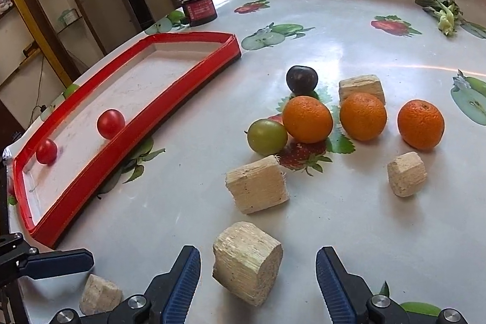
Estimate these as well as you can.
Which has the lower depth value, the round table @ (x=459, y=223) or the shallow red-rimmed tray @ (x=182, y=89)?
The round table is the nearer one.

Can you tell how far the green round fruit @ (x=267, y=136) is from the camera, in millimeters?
Maybe 172 millimeters.

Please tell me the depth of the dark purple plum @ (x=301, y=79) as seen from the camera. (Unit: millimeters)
It's 204 millimeters away.

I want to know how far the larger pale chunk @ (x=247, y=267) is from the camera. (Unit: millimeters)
Roughly 109 millimeters.

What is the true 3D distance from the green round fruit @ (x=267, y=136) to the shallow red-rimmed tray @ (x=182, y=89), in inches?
I'd say 4.7 inches.

